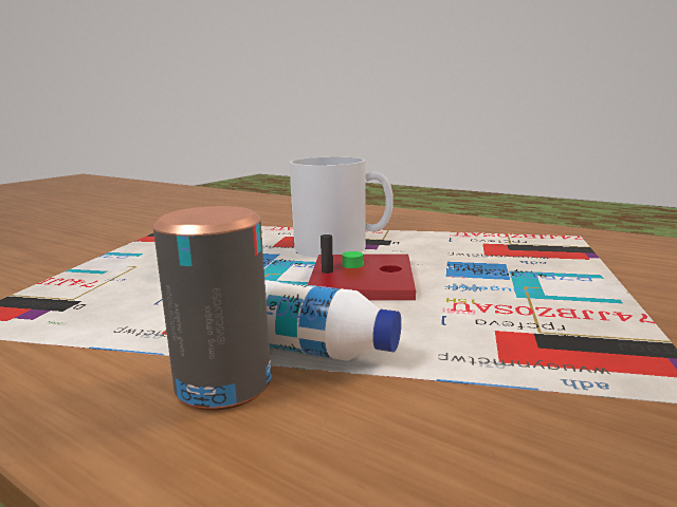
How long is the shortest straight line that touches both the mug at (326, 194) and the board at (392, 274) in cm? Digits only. 2.0
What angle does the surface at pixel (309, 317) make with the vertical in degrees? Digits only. 29
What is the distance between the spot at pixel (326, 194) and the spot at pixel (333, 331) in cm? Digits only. 28.8
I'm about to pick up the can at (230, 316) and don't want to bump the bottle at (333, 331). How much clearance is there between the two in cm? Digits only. 0.9
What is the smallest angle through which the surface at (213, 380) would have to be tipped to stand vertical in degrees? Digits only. 0
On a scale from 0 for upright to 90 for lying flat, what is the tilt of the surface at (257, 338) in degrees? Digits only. 0
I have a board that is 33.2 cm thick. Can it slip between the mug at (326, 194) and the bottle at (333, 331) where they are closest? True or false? False
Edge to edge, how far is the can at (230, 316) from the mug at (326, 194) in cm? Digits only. 27.3
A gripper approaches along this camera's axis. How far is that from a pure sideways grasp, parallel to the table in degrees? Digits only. 16
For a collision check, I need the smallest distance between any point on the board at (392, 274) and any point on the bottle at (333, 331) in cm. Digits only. 7.2
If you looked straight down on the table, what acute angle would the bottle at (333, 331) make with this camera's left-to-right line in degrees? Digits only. 21
